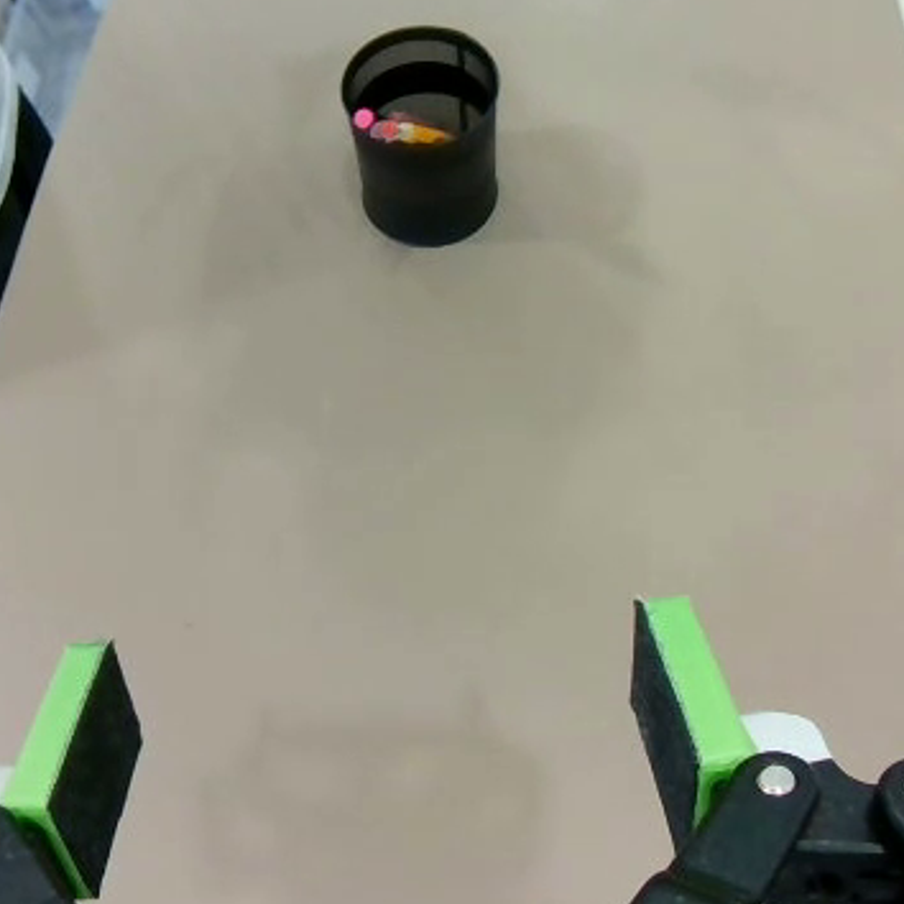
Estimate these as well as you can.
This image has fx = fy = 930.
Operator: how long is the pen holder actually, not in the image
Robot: 0.124 meters
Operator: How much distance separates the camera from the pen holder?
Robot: 0.504 meters
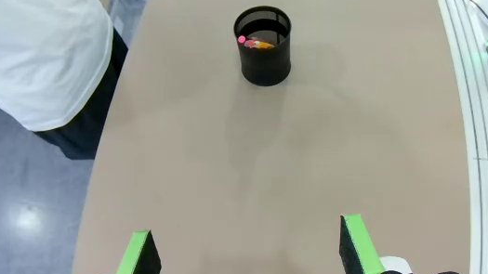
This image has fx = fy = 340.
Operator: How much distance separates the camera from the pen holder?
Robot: 0.507 meters
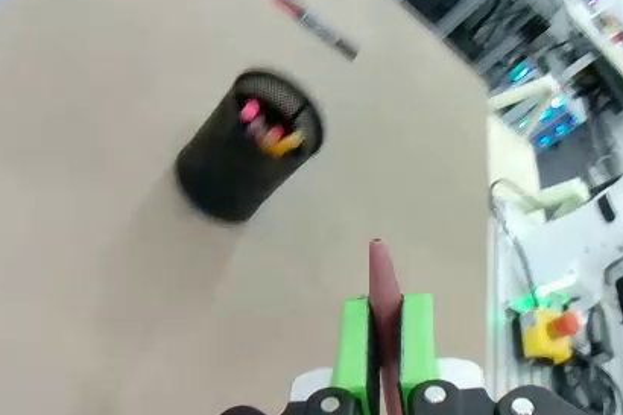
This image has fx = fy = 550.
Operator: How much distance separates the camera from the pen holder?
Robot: 0.397 meters
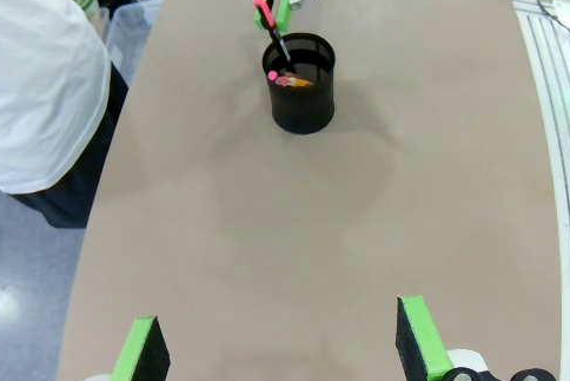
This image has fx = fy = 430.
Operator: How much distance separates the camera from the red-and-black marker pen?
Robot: 0.400 meters
